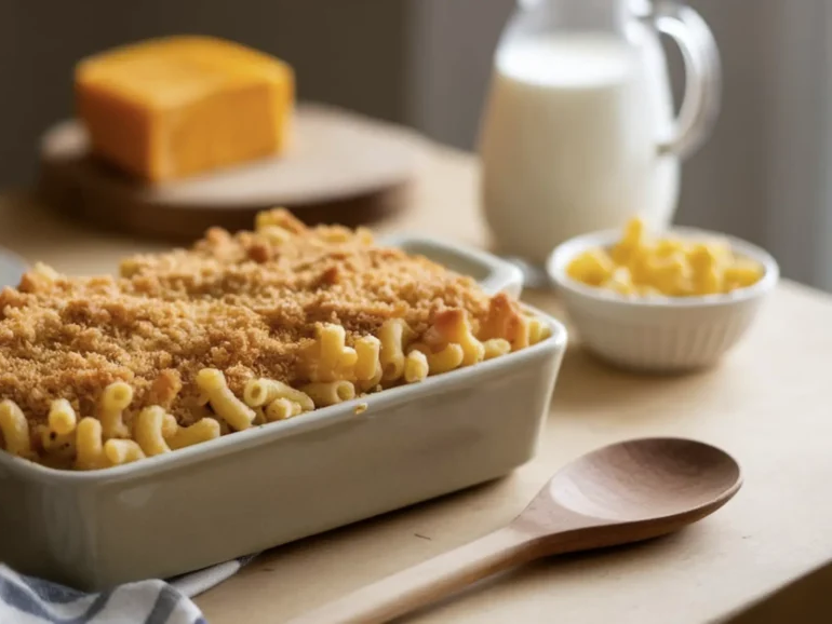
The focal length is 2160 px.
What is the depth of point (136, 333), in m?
0.86
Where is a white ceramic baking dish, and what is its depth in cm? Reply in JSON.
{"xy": [211, 475], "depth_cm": 81.5}
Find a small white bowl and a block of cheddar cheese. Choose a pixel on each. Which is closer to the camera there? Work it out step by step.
Small white bowl: pixel (658, 316), depth ≈ 99.7 cm
Block of cheddar cheese: pixel (184, 106), depth ≈ 125.7 cm
Comparison: 99.7 < 125.7
Answer: small white bowl
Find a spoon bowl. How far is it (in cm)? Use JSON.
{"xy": [643, 480], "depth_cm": 89.4}
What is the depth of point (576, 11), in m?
1.12
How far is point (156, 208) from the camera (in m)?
1.22
